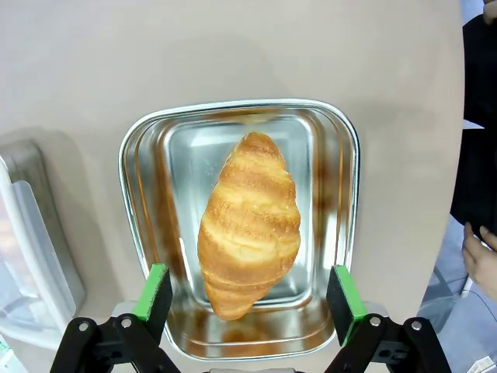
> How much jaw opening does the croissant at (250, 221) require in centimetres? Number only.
6.3
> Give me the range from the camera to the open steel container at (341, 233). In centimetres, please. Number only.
16.6
